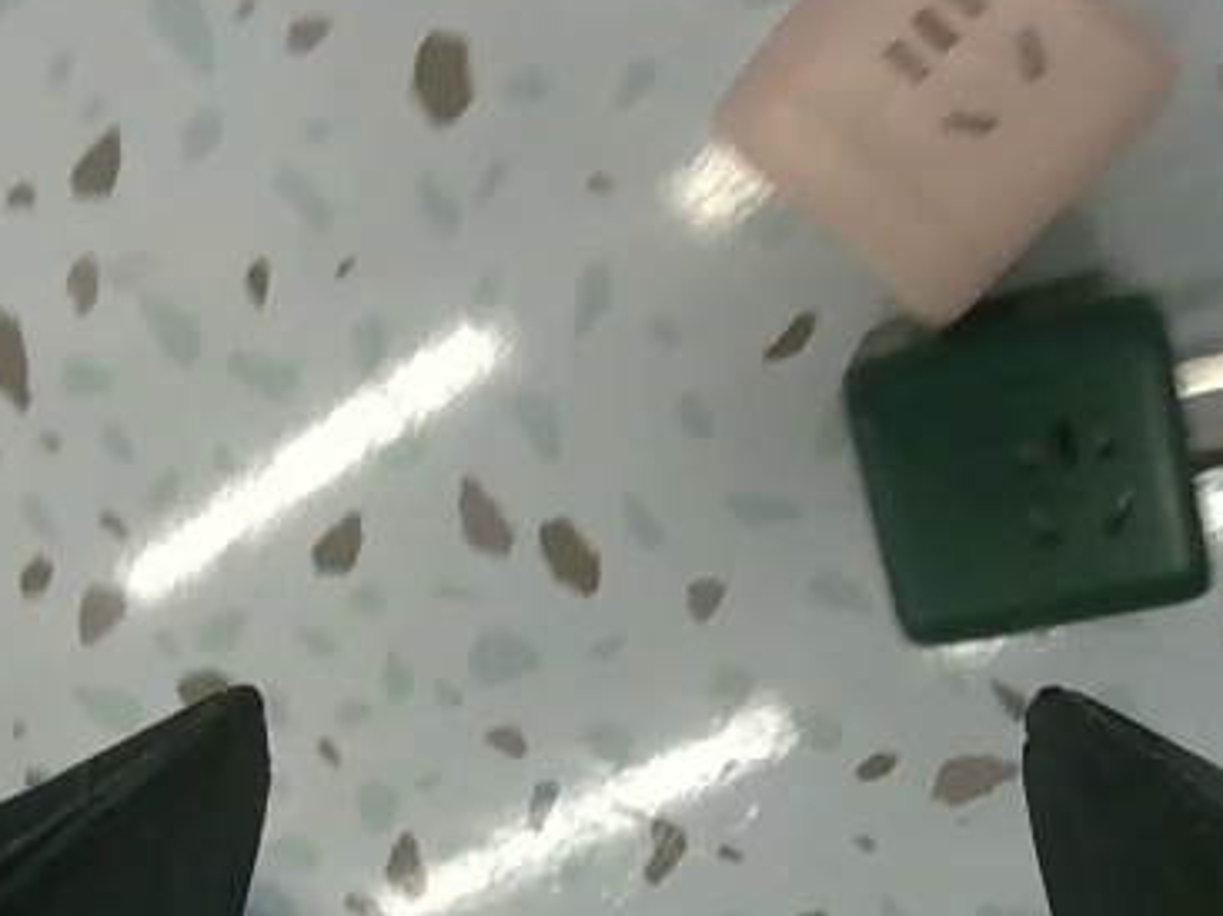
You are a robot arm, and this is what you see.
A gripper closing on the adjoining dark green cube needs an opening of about 2.2 inches.
